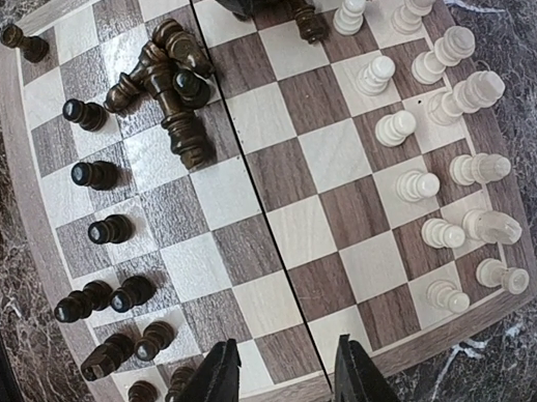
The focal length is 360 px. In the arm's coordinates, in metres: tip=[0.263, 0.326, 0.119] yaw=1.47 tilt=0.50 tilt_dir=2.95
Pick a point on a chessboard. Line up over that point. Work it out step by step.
Chessboard: at (282, 248)
Going straight down, the gripper lands at: (280, 288)
Gap right in the picture ≈ 0.002 m
Gap up in the picture ≈ 0.021 m
Picture right, in the arm's axes = (cos(yaw), sin(yaw)) = (cos(1.47), sin(1.47)) = (0.101, 0.995)
Picture up, in the arm's axes = (-sin(yaw), cos(yaw)) = (-0.995, 0.101)
Move = gap right · picture right + gap up · picture up = 0.002 · (0.101, 0.995) + 0.021 · (-0.995, 0.101) = (-0.021, 0.004) m
Target = tip + move = (0.263, 0.326) + (-0.021, 0.004) = (0.242, 0.330) m
Distance to move = √((-0.021)² + 0.004²) = 0.021 m
Lined up to begin with (within 0.02 m)? 0.021 ≥ 0.02, so no
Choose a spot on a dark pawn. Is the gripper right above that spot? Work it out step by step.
Dark pawn: at (78, 306)
Going straight down, the gripper lands at: (280, 288)
Gap right in the picture ≈ -0.095 m
Gap up in the picture ≈ -0.005 m
Picture right, in the arm's axes = (cos(yaw), sin(yaw)) = (cos(1.47), sin(1.47)) = (0.101, 0.995)
Picture up, in the arm's axes = (-sin(yaw), cos(yaw)) = (-0.995, 0.101)
Move = gap right · picture right + gap up · picture up = -0.095 · (0.101, 0.995) + (-0.005) · (-0.995, 0.101) = (-0.005, -0.095) m
Target = tip + move = (0.263, 0.326) + (-0.005, -0.095) = (0.258, 0.231) m
Distance to move = √((-0.005)² + (-0.095)²) = 0.095 m
Lined up (within 0.02 m)? 0.095 ≥ 0.02, so no
